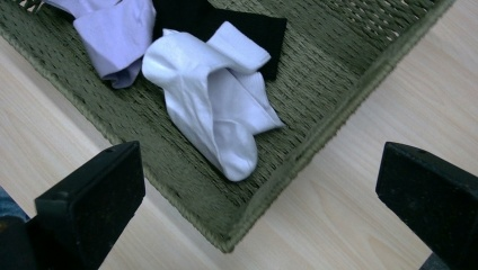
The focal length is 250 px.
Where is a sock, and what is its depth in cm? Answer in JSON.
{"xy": [115, 28], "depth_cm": 27.9}
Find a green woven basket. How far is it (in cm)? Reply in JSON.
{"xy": [351, 37], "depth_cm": 29.0}
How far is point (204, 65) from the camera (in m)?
0.226
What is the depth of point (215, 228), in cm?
17.2
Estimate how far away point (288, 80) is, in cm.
29.0
